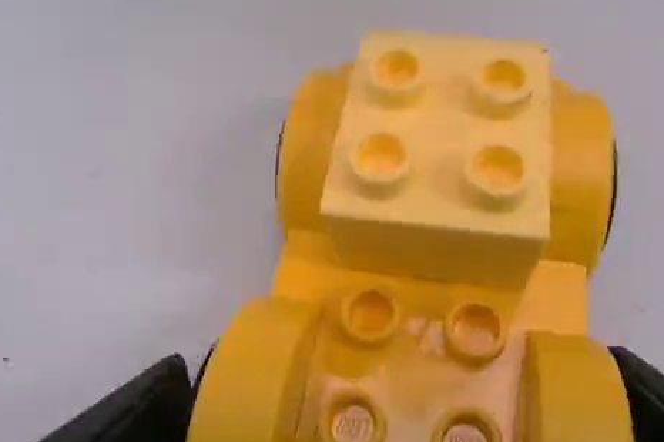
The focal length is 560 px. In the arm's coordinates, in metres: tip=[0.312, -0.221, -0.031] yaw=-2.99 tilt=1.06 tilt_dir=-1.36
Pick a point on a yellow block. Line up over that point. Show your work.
Yellow block: at (438, 190)
Spot straight below the gripper: (394, 382)
Error right in the image: about 0.009 m
Error up in the image: about 0.020 m
Image right, in the arm's axes = (cos(yaw), sin(yaw)) = (cos(-2.99), sin(-2.99)) = (-0.989, -0.151)
Image up, in the arm's axes = (-sin(yaw), cos(yaw)) = (0.151, -0.989)
Move = error right * image right + error up * image up = 0.009 * (-0.989, -0.151) + 0.020 * (0.151, -0.989) = (-0.006, -0.021) m
Target = tip + move = (0.312, -0.221) + (-0.006, -0.021) = (0.306, -0.242) m
Distance to move = sqrt((-0.006)^2 + (-0.021)^2) = 0.022 m
Lined up before the move (within 0.02 m)? 0.022 >= 0.02, so no
